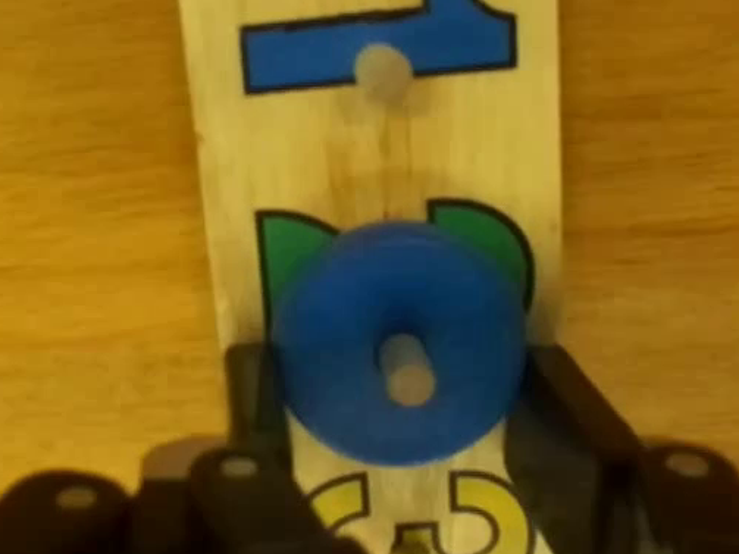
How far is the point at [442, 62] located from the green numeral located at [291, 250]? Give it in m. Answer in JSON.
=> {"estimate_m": 0.036}
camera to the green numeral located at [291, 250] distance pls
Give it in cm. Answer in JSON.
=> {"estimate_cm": 16.9}
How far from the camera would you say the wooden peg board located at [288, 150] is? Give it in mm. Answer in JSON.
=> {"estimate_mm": 165}
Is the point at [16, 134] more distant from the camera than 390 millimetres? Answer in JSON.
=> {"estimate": false}
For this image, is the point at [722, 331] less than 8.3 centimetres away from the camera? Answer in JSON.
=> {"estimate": false}
